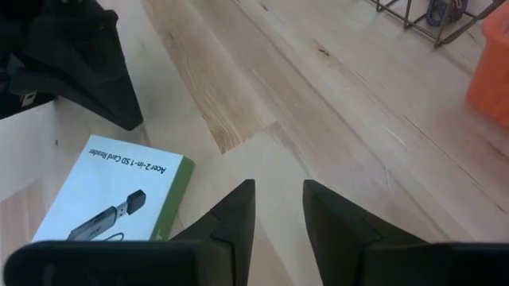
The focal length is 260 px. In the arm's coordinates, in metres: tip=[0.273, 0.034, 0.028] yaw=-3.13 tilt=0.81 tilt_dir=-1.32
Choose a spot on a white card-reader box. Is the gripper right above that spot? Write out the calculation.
White card-reader box: at (111, 195)
Where the gripper would land: (292, 207)
Error right in the picture ~ -0.115 m
Error up in the picture ~ 0.009 m
Picture right, in the arm's axes = (cos(yaw), sin(yaw)) = (cos(-3.13), sin(-3.13)) = (-1.000, -0.012)
Picture up, in the arm's axes = (-sin(yaw), cos(yaw)) = (0.012, -1.000)
Move = error right * picture right + error up * picture up = -0.115 * (-1.000, -0.012) + 0.009 * (0.012, -1.000) = (0.115, -0.008) m
Target = tip + move = (0.273, 0.034) + (0.115, -0.008) = (0.388, 0.026) m
Distance to move = sqrt(0.115**2 + (-0.008)**2) = 0.115 m
Lined up (within 0.02 m)? 0.115 >= 0.02, so no
